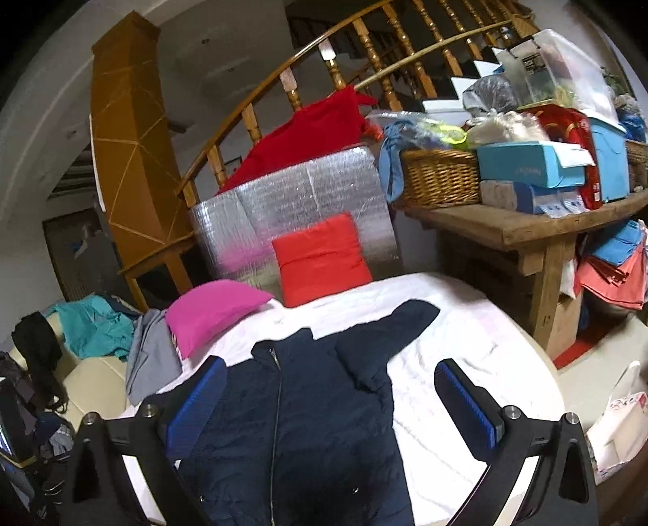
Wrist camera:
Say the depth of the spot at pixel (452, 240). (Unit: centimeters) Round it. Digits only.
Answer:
119
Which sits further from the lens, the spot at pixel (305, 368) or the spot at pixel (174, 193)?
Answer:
spot at pixel (174, 193)
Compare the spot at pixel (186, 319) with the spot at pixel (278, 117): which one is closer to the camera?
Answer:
spot at pixel (186, 319)
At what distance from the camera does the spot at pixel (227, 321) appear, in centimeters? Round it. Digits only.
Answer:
82
